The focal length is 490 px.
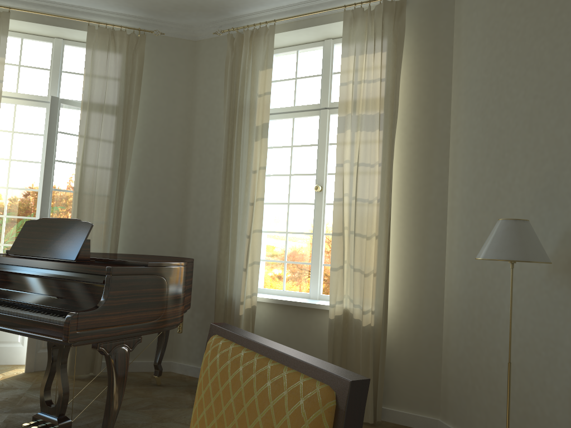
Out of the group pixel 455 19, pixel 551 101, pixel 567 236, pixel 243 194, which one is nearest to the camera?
pixel 567 236

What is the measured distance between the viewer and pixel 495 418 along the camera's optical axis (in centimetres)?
317

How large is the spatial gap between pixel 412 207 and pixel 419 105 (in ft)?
2.76

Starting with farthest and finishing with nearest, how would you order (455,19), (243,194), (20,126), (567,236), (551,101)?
(20,126)
(243,194)
(455,19)
(551,101)
(567,236)

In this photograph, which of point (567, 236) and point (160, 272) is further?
point (160, 272)

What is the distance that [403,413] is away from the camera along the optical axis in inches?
152

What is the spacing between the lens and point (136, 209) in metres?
5.07

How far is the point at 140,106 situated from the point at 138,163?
588 mm

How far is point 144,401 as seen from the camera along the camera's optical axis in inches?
160

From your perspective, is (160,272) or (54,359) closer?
(160,272)

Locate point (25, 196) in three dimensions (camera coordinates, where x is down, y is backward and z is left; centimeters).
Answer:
(-18, -508, 267)

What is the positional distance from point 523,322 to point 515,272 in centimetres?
31

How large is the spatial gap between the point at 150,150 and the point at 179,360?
2.18 meters

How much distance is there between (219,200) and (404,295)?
80.8 inches

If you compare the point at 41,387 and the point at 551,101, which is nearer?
the point at 551,101

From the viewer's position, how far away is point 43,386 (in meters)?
3.43

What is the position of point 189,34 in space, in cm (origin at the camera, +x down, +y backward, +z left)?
(-191, -526, 102)

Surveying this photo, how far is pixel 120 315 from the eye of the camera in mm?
2906

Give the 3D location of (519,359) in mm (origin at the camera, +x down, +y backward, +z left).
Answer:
(884, -3010, -1427)

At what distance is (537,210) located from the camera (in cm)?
297

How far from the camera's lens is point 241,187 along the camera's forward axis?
467cm

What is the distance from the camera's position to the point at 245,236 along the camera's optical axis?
450 centimetres

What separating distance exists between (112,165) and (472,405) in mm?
3772
